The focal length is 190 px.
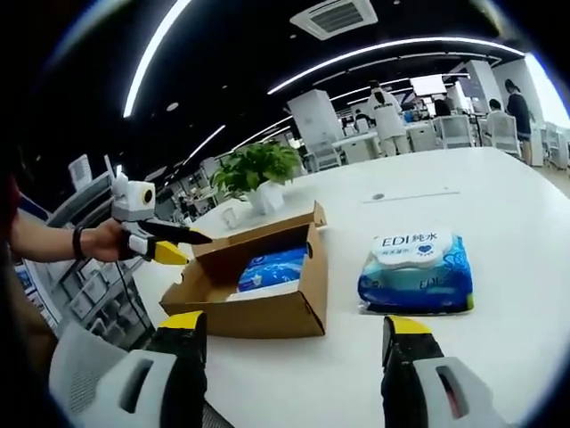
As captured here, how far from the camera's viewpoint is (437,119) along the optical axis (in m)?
1.72

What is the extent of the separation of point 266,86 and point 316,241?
15.585 feet

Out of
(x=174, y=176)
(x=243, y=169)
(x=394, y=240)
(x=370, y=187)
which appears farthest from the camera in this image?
(x=174, y=176)

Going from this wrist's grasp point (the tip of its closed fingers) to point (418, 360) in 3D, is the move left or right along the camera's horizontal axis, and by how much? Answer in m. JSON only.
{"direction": "right", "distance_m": 0.036}

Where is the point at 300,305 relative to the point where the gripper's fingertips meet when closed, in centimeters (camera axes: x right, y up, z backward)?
(-0.5, -2.3, -5.7)

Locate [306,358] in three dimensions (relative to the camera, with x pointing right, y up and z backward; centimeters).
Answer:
(1.5, -15.6, -18.9)

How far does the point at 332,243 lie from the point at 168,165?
6002mm

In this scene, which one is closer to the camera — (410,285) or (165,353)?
(165,353)

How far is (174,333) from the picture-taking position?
7.4 centimetres

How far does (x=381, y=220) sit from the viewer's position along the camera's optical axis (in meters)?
0.40

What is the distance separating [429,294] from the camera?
16.3 cm

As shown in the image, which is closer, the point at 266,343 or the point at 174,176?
the point at 266,343

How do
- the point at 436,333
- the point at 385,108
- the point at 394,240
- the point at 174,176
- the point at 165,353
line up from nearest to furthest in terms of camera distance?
the point at 165,353, the point at 436,333, the point at 394,240, the point at 385,108, the point at 174,176

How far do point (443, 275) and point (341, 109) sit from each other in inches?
255.67

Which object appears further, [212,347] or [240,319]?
[212,347]

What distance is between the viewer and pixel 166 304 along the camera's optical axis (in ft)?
0.84

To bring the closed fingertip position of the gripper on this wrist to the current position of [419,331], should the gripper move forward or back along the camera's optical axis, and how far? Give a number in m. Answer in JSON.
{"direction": "back", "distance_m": 0.063}

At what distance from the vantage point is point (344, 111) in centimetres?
510.8

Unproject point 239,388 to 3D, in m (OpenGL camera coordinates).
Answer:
(-0.071, -0.204, -0.171)

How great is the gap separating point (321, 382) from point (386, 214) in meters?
0.37

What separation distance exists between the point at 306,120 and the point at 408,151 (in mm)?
3589

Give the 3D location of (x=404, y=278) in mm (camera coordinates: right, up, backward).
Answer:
(122, -54, -178)

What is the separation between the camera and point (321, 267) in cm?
28.0

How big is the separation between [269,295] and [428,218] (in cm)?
34.1

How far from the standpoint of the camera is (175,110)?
103.36 inches

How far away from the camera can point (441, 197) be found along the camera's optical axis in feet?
1.18

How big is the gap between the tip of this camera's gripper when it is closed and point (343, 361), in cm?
10.9
